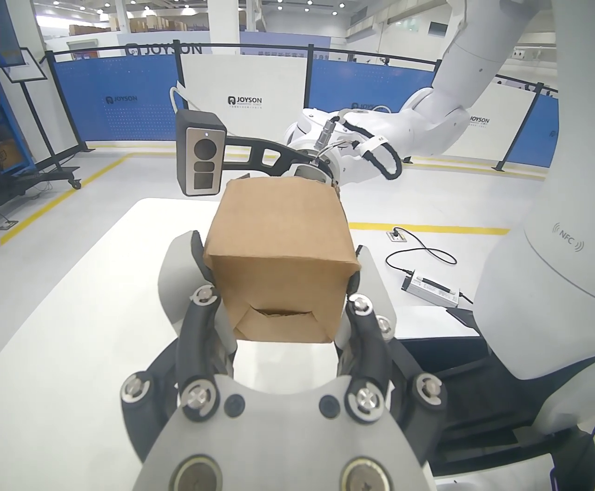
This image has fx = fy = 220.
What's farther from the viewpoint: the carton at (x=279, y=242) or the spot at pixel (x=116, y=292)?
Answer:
spot at pixel (x=116, y=292)
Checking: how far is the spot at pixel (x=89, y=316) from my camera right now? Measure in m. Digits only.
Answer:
0.35
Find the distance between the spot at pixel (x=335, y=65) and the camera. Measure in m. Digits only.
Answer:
2.37
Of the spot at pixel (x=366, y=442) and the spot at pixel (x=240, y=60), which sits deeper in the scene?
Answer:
spot at pixel (x=240, y=60)
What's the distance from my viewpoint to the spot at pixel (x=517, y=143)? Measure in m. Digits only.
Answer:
2.80
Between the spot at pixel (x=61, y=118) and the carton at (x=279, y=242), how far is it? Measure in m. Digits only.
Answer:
4.01
